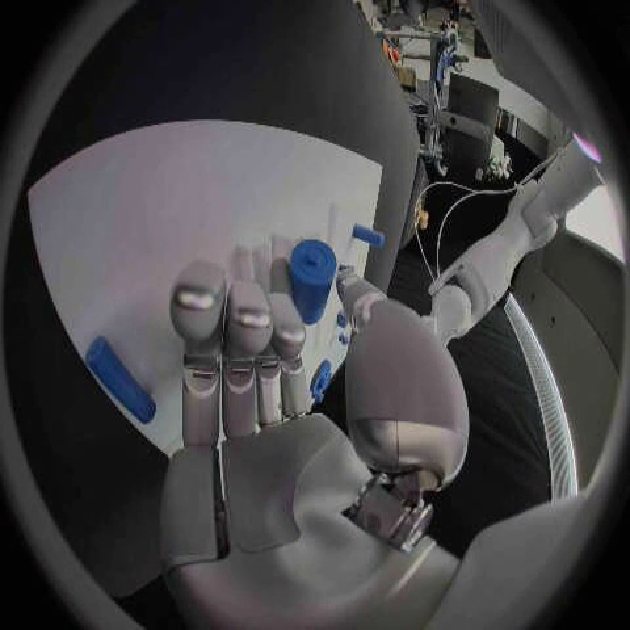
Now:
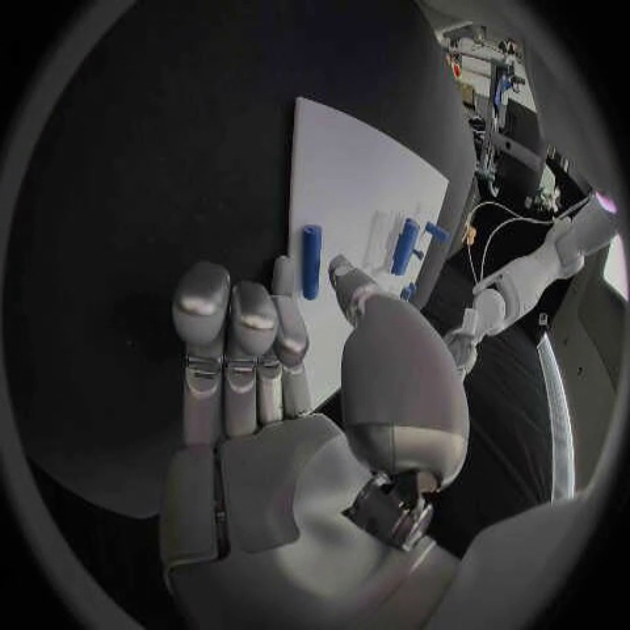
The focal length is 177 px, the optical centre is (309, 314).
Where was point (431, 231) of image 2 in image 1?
[361, 237]
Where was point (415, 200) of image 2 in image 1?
[324, 202]
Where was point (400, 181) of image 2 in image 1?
[282, 184]
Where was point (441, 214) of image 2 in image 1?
[379, 206]
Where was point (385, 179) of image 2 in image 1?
[239, 192]
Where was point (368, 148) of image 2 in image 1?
[177, 162]
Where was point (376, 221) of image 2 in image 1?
[241, 263]
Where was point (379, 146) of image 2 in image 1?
[208, 145]
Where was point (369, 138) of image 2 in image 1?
[176, 144]
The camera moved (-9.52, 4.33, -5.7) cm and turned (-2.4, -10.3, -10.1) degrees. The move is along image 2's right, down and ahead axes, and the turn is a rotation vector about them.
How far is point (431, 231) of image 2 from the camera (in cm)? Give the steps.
In image 1: (361, 237)
Lens distortion: too large to triangulate
Estimated depth ≈ 25.9 cm
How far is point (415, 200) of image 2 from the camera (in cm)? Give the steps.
In image 1: (324, 202)
Lens distortion: too large to triangulate
Estimated depth ≈ 21.2 cm
